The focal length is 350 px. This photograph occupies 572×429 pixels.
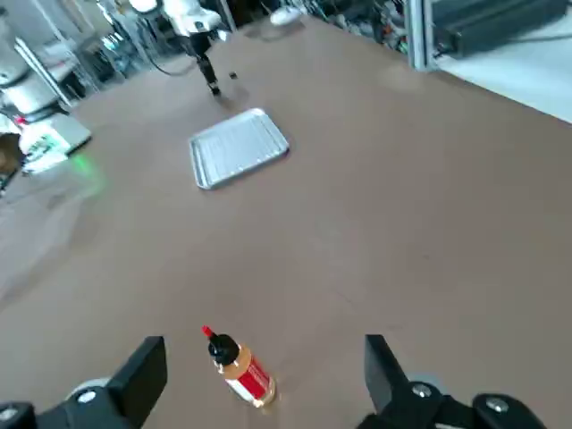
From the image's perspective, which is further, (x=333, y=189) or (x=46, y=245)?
(x=46, y=245)

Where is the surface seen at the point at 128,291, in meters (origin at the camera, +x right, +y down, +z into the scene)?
(-0.246, 0.118, 0.534)

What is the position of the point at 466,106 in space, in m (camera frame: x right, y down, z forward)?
(0.322, -0.197, 0.618)

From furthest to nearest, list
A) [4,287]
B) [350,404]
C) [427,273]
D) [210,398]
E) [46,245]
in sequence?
1. [46,245]
2. [4,287]
3. [427,273]
4. [210,398]
5. [350,404]

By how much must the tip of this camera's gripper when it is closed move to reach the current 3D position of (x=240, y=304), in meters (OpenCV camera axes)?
(-0.051, 0.060, 0.292)

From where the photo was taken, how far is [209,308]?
0.458 metres

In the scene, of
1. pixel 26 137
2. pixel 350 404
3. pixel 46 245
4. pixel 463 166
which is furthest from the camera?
pixel 26 137

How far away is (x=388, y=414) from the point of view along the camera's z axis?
0.277 feet

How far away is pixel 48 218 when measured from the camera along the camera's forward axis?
0.814 metres

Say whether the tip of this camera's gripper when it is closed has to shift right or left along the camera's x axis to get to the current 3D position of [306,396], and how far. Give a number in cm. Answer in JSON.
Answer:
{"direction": "right", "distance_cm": 2.7}

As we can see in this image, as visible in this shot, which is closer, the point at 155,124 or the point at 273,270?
the point at 273,270

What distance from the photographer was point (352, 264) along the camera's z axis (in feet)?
1.442

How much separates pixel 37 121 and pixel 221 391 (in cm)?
107.8

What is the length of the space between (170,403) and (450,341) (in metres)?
0.301

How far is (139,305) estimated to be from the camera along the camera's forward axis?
50.4 cm

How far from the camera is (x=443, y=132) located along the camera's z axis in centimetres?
58.3

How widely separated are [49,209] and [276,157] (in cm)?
60.1

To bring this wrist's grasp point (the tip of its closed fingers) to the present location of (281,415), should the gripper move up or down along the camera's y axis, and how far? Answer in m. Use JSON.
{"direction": "down", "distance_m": 0.138}

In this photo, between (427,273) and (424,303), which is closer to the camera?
(424,303)

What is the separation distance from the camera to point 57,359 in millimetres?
475

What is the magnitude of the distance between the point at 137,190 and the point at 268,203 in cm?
36.0

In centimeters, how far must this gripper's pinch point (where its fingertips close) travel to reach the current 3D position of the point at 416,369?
23.2

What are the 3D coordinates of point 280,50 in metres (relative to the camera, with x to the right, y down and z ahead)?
(-0.026, -0.600, 1.249)

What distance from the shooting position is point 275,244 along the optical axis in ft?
1.672

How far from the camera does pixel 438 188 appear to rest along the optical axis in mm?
492

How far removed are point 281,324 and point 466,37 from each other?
733 mm

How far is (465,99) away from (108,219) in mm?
742
